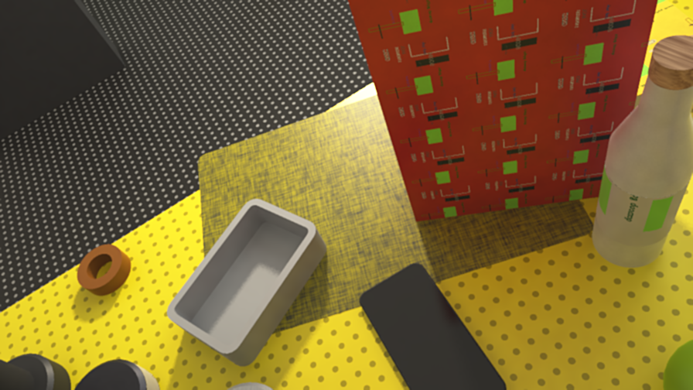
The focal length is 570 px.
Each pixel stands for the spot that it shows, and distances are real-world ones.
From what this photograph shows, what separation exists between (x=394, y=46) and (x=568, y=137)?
18.3cm

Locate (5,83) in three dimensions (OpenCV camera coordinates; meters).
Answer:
(-1.144, -0.375, 1.900)

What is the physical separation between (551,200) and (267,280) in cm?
30.2

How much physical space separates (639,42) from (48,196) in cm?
181.3

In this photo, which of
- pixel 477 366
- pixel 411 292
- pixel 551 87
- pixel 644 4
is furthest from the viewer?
pixel 411 292

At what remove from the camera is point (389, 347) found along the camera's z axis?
0.518 meters

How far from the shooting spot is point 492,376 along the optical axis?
481 millimetres

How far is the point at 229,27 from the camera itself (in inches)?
80.72

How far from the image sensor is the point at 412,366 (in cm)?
50.3

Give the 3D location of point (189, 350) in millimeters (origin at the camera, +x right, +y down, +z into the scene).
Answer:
(-160, 160, 579)

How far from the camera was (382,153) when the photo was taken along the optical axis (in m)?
0.658

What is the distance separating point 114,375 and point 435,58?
1.376ft

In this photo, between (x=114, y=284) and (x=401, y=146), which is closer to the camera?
(x=401, y=146)

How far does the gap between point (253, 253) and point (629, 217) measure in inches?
14.68

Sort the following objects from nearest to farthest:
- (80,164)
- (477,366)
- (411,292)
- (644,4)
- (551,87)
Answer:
(644,4) < (551,87) < (477,366) < (411,292) < (80,164)

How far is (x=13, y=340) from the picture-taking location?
646 mm

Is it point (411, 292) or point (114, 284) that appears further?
point (114, 284)

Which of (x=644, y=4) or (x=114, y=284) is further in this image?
(x=114, y=284)

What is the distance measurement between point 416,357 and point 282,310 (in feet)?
0.471

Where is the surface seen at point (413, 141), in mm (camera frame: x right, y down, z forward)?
(58, -46, 487)

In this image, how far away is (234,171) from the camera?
703 millimetres

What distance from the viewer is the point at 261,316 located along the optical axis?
21.22 inches

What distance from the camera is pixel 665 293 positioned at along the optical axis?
0.491 m
